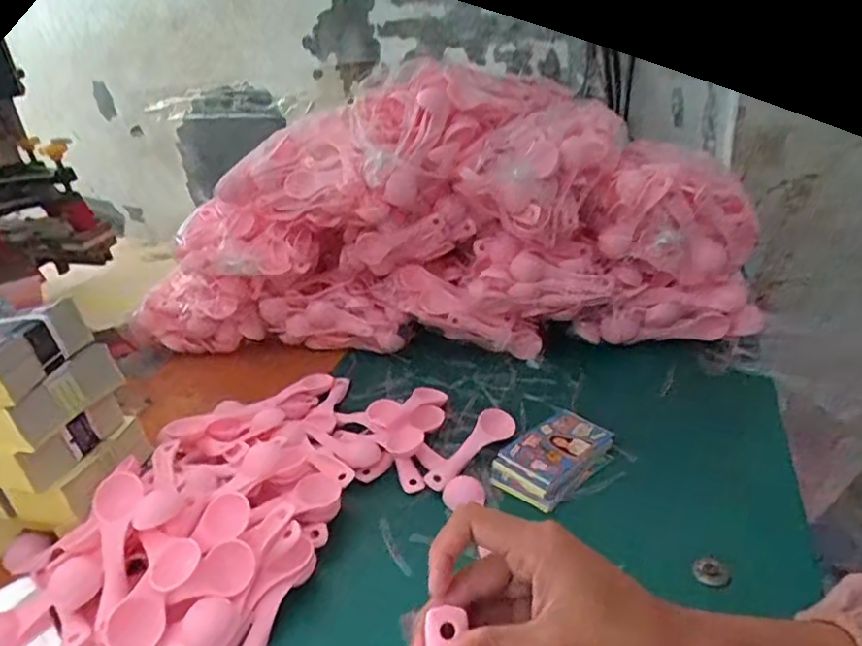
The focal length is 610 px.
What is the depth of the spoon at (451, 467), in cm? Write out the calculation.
Opposite edges: (424, 480), (510, 415)
Physical span across the view ≈ 10.3 cm
Span in the image = √((510 − 424)² + (480 − 415)²) = 108 px
Depth = focal length × physical span / span in the image = 610 × 10.3 / 108 = 58.2 cm
